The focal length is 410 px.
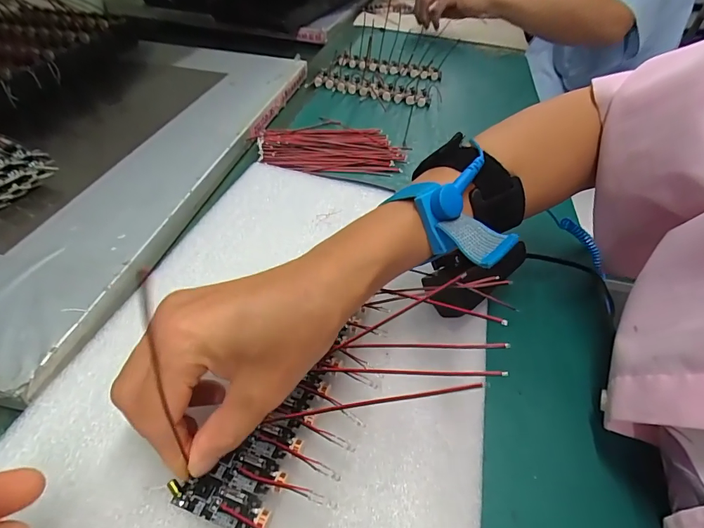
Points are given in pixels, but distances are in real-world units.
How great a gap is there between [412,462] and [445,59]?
619 mm

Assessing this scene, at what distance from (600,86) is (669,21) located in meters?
0.930

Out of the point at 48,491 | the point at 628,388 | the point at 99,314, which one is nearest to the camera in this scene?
the point at 48,491

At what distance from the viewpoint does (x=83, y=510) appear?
170mm

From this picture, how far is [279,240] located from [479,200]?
0.494ft

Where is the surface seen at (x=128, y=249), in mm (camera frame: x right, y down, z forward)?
(-150, -10, 273)

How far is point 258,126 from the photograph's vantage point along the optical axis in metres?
0.438

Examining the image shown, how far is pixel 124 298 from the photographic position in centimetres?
25.1

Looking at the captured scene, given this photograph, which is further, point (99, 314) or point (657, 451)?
point (99, 314)

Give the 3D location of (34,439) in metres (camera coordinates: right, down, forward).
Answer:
(-0.146, 0.081, 0.188)

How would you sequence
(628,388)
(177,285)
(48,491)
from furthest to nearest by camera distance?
(177,285) > (628,388) > (48,491)

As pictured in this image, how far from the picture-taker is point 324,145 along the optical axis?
42.3cm

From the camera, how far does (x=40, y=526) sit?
0.538ft

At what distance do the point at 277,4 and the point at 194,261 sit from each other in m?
0.687

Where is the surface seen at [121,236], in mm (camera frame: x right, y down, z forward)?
(-159, -19, 282)

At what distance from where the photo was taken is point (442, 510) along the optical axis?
0.181 m

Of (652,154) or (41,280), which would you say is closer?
(652,154)

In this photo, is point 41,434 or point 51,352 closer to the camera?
point 41,434

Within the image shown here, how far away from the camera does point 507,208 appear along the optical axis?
0.737ft

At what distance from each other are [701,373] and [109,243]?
33.6cm

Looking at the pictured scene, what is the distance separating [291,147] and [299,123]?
7.9 cm

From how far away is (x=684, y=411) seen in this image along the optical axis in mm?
176

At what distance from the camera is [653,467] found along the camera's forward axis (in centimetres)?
20.5
